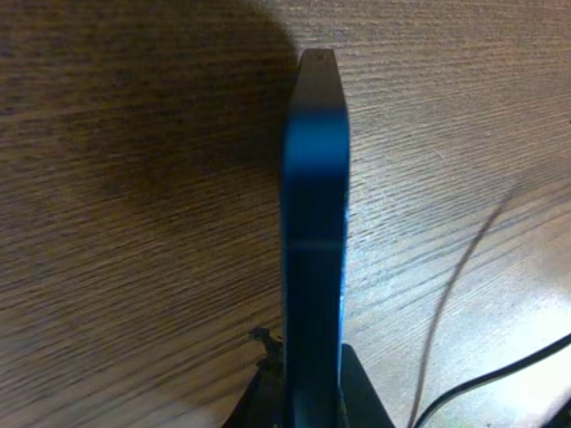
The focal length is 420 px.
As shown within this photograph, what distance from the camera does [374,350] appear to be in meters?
0.186

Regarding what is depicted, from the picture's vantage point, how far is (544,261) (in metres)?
0.269

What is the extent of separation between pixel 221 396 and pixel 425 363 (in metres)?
0.126

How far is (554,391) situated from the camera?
421 millimetres

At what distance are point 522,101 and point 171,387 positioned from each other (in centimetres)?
18.4

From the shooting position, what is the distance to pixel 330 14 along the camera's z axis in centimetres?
11.4

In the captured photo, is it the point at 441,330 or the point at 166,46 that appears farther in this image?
the point at 441,330

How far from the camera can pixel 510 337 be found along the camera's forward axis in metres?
0.283

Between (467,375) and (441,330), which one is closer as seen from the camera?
(441,330)

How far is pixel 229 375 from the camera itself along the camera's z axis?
0.460 feet

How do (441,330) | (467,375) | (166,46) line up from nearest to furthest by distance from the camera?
(166,46) → (441,330) → (467,375)

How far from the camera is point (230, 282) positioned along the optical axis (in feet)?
0.416

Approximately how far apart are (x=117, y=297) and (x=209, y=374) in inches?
1.73

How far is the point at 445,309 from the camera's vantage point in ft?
0.692

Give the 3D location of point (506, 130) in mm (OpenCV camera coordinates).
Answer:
(101, -38, 184)

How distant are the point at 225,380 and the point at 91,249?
0.066 m

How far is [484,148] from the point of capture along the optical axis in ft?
0.587

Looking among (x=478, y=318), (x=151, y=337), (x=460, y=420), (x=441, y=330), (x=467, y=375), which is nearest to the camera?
(x=151, y=337)

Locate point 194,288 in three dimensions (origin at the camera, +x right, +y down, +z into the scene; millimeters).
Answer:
(-25, 21, 120)

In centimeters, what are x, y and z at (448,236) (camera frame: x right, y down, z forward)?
(7.5, 1.0, 18.7)

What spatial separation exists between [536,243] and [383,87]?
18.0cm

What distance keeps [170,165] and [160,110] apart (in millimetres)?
13

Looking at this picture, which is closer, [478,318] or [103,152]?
[103,152]
